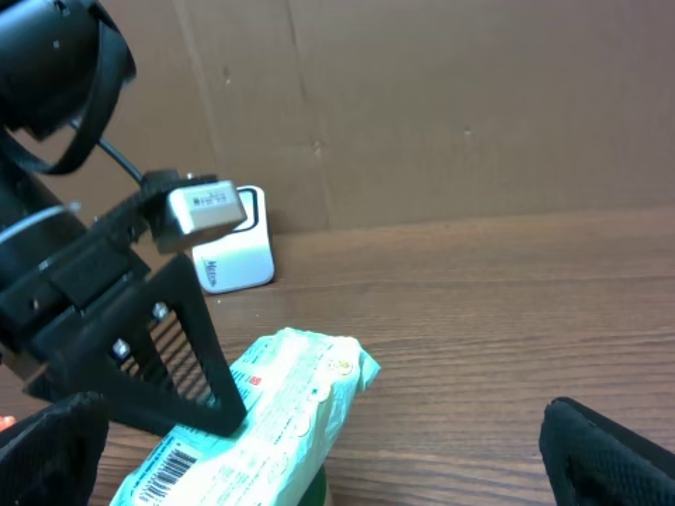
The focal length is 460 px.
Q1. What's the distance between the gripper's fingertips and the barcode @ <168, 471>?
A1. ~4.8 in.

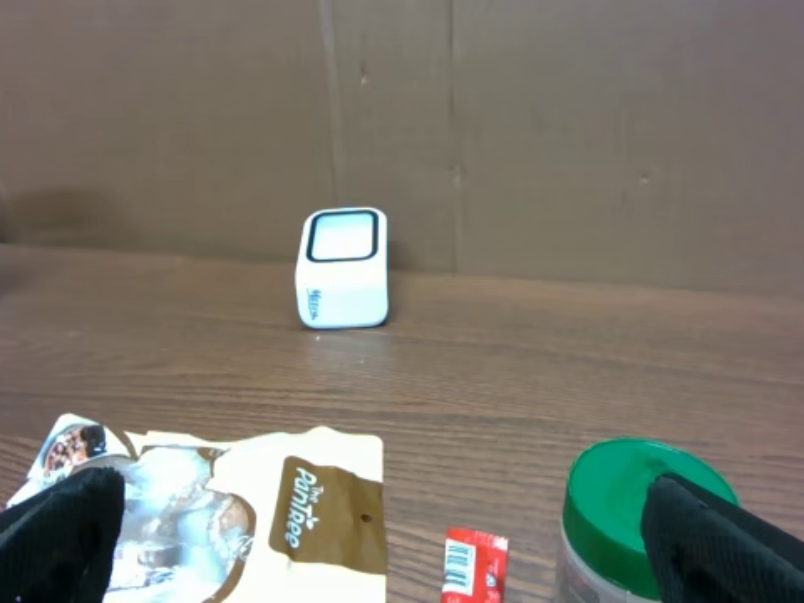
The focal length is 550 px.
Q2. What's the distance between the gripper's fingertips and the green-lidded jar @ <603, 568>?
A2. ~5.6 in.

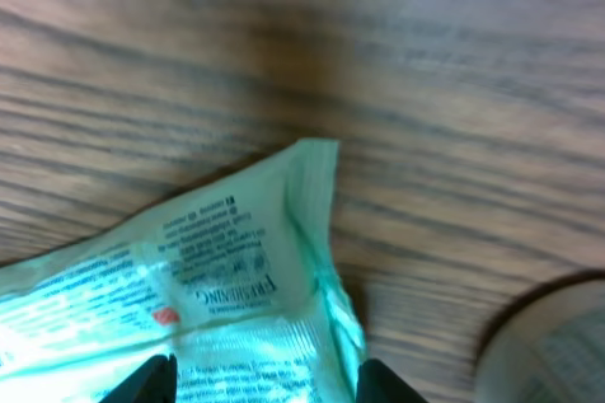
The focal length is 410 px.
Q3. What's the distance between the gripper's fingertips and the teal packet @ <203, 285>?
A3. ~1.1 in.

